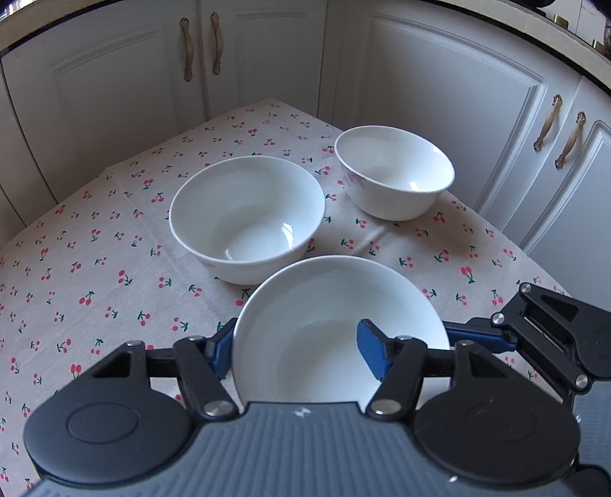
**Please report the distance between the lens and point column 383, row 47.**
roughly 0.545 m

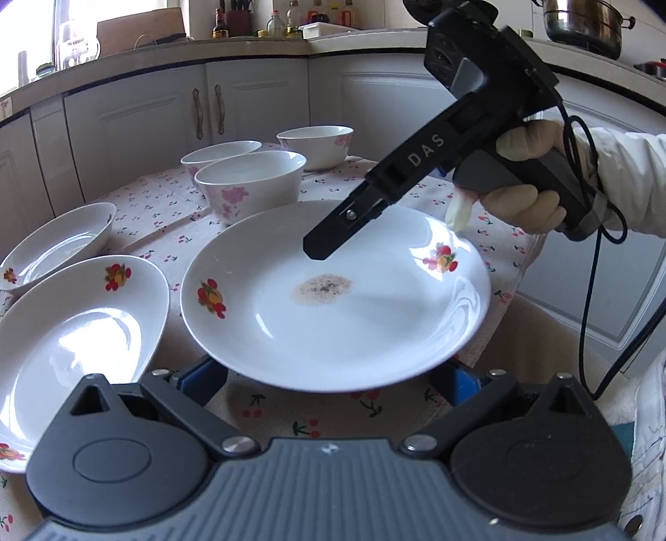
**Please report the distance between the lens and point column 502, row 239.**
roughly 0.256 m

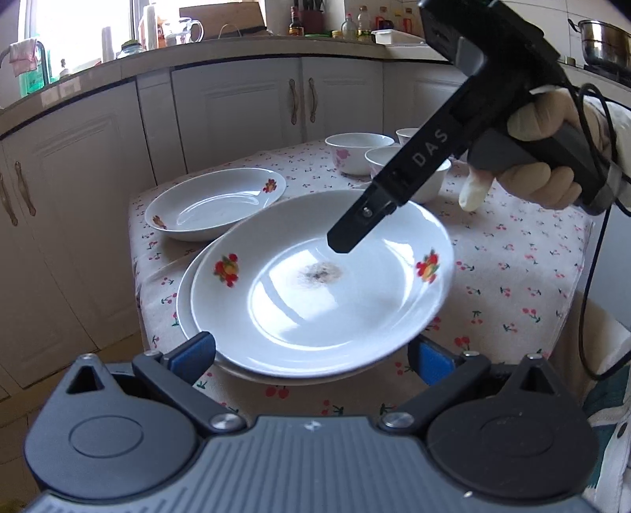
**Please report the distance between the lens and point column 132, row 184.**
roughly 0.610 m

